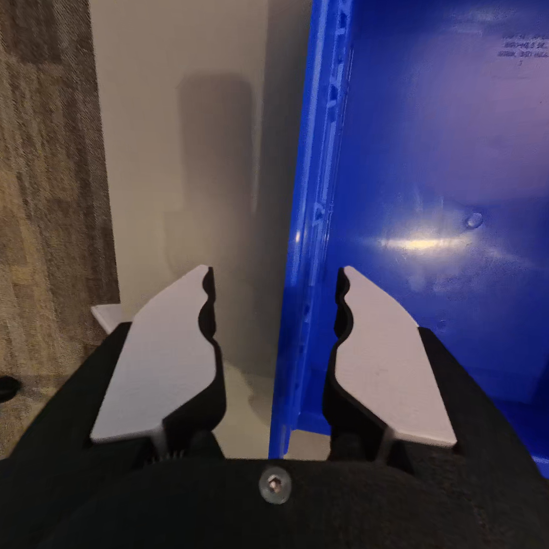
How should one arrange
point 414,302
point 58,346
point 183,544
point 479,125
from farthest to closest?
point 58,346, point 414,302, point 479,125, point 183,544

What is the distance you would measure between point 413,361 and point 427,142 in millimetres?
157

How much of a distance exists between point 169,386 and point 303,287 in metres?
0.070

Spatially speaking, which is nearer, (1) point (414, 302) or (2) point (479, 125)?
(2) point (479, 125)

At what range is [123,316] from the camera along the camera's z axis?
256 mm

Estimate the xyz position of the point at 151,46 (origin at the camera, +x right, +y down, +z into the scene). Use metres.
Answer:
(-0.080, -0.148, 0.193)

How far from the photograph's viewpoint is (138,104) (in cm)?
20.5

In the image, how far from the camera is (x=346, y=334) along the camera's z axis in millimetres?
92

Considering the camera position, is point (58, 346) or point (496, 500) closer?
point (496, 500)

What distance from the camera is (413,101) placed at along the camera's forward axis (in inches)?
6.87

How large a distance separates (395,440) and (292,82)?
0.201 m

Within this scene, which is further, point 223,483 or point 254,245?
point 254,245

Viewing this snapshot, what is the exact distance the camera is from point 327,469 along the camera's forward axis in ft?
0.163

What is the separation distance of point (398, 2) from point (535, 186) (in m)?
0.133

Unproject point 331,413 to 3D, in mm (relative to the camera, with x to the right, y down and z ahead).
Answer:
(16, 37, 74)

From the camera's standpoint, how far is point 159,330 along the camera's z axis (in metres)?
0.088

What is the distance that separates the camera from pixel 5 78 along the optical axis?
977 mm

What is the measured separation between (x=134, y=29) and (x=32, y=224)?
48.68 inches

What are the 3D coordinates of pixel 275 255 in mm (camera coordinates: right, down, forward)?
(1, -14, 216)

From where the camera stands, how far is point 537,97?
163 mm

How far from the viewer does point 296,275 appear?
112mm

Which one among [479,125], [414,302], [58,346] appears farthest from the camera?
[58,346]

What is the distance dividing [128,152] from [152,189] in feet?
0.099
